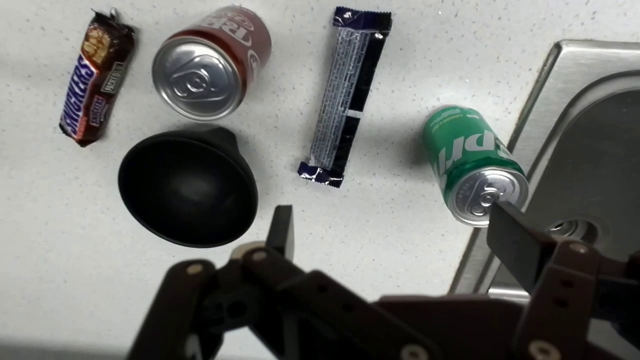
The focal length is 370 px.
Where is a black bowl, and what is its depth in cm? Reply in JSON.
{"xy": [187, 193], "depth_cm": 35.8}
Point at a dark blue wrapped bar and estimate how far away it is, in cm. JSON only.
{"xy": [345, 100], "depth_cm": 31.1}
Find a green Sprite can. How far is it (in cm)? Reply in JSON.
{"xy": [457, 140], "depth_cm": 27.7}
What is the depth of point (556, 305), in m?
0.086
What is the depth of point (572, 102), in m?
0.319
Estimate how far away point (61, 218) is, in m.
0.427
